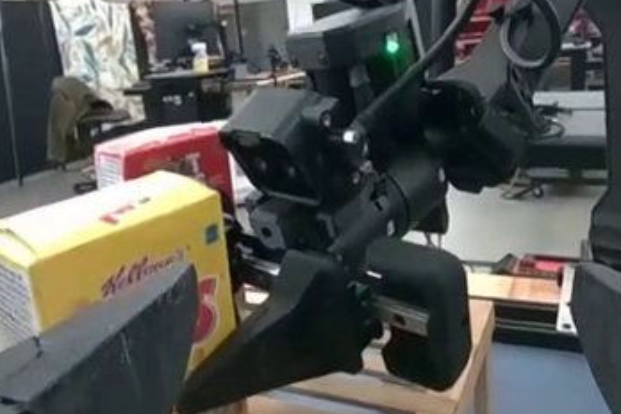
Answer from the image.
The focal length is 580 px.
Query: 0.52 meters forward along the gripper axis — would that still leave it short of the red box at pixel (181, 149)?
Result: No.
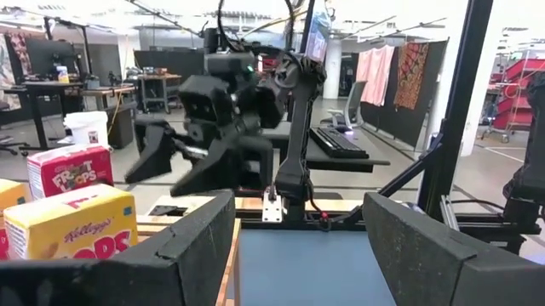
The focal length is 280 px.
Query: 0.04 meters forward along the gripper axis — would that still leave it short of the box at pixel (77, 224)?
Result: Yes.
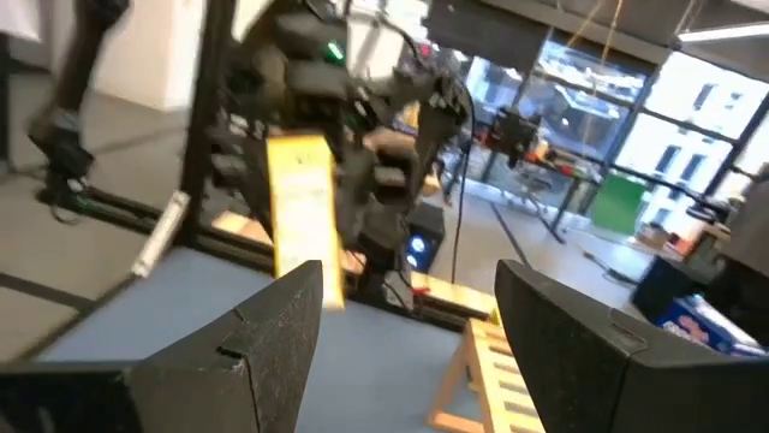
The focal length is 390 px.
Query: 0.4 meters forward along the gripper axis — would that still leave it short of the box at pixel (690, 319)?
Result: No.
